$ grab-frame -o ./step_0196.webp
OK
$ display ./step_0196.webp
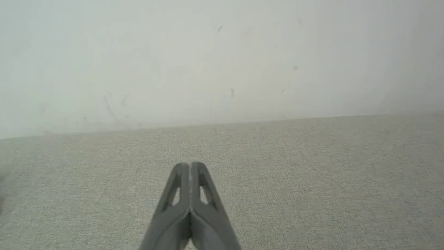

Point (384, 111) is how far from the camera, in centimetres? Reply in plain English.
Measured from the camera, point (384, 111) is 63.9 cm away.
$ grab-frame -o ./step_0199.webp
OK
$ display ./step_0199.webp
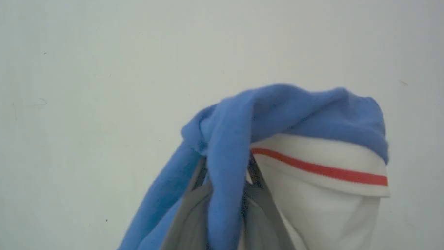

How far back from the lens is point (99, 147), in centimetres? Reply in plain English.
The camera sees point (99, 147) at a depth of 46.5 cm.
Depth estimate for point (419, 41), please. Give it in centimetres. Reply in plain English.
Looking through the camera, point (419, 41) is about 31.5 cm away.
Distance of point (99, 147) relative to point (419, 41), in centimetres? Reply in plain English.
The distance of point (419, 41) from point (99, 147) is about 55.3 cm.
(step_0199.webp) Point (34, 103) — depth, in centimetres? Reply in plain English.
Looking through the camera, point (34, 103) is about 51.1 cm away.
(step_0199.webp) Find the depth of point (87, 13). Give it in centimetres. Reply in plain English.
The range from the camera to point (87, 13) is 47.4 cm.
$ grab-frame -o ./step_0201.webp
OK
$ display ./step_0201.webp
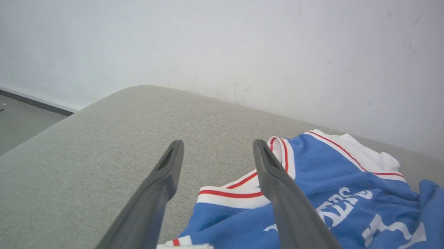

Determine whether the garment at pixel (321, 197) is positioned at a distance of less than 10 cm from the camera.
No.
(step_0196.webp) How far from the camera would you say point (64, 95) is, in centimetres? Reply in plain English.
The distance from the camera to point (64, 95) is 52.5 cm.
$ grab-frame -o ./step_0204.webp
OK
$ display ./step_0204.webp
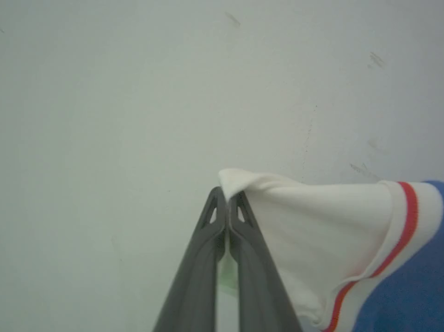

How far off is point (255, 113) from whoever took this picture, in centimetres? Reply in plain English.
In camera coordinates, point (255, 113) has a depth of 21.0 cm.
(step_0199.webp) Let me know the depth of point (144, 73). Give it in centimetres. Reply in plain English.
By my estimate, point (144, 73) is 46.5 cm from the camera.
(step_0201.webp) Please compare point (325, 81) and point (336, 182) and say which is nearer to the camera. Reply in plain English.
Of point (336, 182) and point (325, 81), the one nearer the lens is point (336, 182).
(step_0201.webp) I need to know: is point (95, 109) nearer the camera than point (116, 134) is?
No.
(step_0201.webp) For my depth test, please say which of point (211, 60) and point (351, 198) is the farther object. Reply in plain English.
Between point (211, 60) and point (351, 198), the object deeper in the scene is point (211, 60).
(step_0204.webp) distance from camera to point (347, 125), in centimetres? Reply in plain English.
Point (347, 125) sits 19.5 cm from the camera.
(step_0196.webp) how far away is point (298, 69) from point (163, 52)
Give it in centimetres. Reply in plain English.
Taking depth into account, point (163, 52) and point (298, 69) are 27.3 cm apart.
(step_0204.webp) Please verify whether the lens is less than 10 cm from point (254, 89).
No.
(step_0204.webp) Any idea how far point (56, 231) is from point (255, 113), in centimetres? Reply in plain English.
The 3D distance between point (56, 231) and point (255, 113) comes to 29.5 cm.
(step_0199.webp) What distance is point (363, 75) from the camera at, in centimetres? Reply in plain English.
From where the picture was taken, point (363, 75) is about 34.6 cm away.
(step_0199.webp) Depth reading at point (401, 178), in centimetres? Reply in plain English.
The picture puts point (401, 178) at a depth of 34.7 cm.
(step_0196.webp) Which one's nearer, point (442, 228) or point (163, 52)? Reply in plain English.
Checking point (442, 228) against point (163, 52), the one with less depth is point (442, 228).
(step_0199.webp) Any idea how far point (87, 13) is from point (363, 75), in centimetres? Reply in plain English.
Point (87, 13) and point (363, 75) are 51.2 cm apart.
